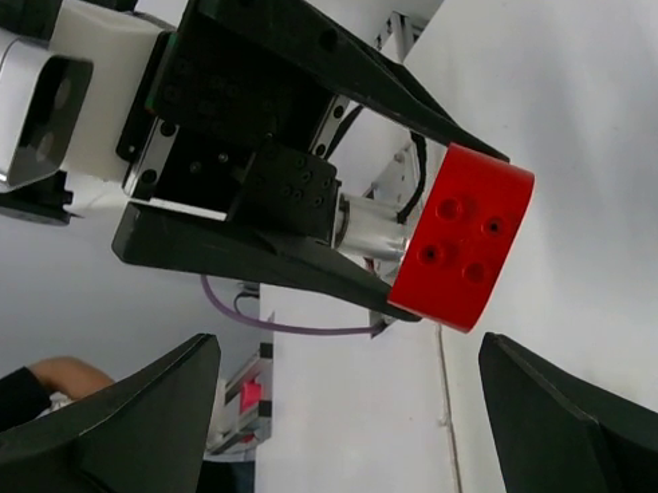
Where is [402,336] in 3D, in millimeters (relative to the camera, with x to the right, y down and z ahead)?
(80, 98, 563)

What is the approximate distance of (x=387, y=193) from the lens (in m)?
0.642

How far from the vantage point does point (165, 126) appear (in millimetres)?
203

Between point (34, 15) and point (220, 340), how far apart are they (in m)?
1.627

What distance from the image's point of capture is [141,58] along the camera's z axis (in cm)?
19.3

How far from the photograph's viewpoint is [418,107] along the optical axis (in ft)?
0.646

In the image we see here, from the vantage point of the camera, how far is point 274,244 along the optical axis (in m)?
0.217

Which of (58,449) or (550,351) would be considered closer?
(58,449)

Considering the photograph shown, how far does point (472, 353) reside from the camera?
1.492 feet

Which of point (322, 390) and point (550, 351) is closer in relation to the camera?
point (550, 351)

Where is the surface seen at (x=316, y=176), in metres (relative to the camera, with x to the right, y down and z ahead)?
(-0.006, -0.034, 0.255)

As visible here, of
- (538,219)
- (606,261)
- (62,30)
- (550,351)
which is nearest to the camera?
(62,30)

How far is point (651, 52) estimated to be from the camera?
13.42 inches

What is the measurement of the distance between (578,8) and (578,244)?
0.637ft

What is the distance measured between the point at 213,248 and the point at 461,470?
342 millimetres

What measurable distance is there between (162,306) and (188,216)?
1.433 meters

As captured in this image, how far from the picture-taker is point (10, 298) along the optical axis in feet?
4.850

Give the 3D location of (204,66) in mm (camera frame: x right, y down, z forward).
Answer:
(-45, -65, 196)

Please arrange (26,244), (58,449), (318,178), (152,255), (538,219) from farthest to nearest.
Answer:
(26,244) → (538,219) → (318,178) → (152,255) → (58,449)

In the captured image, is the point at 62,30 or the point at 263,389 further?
the point at 263,389

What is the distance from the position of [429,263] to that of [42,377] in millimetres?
1125

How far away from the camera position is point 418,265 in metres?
0.171

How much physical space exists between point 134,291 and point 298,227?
1349mm
